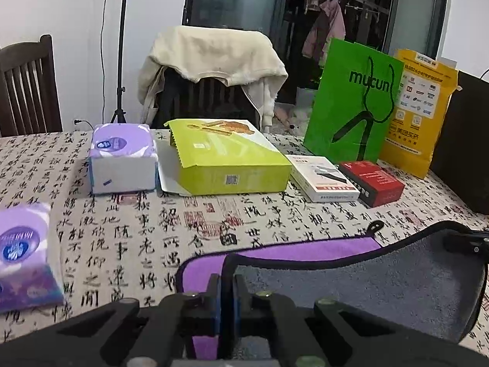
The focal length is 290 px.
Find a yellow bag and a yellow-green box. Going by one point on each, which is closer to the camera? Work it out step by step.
Yellow bag: pixel (429, 83), depth ~ 51.2 cm
Yellow-green box: pixel (225, 157), depth ~ 42.7 cm
Compare the depths: 42.7 < 51.2
Closer: yellow-green box
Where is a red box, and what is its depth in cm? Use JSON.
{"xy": [378, 186], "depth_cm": 46.6}
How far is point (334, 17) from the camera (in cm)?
215.0
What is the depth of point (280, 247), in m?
0.35
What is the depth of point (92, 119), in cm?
151.6
